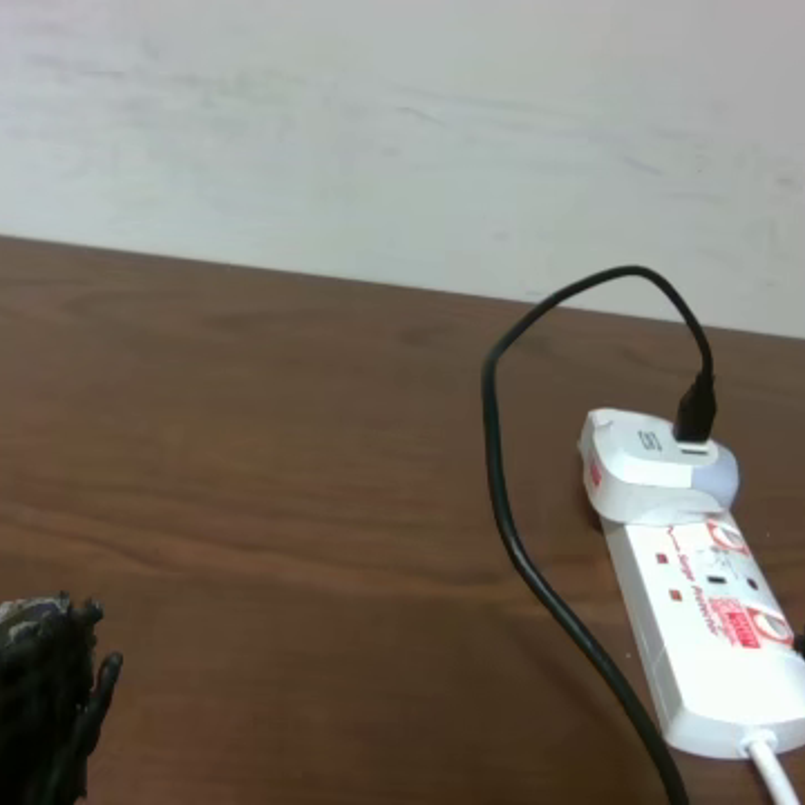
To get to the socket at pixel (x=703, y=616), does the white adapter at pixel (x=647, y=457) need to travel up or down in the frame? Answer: Down
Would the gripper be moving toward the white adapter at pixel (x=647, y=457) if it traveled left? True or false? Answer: False
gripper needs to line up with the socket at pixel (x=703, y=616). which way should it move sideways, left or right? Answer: Right
